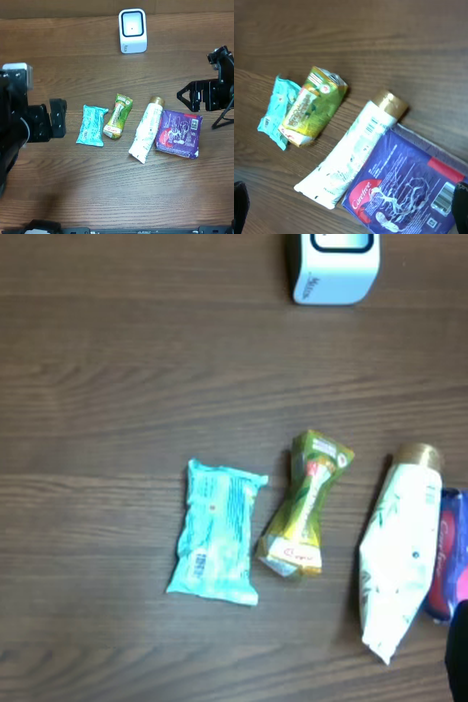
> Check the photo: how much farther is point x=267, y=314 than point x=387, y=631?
12.6 cm
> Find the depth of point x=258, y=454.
50.2 cm
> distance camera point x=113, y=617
42.9 cm
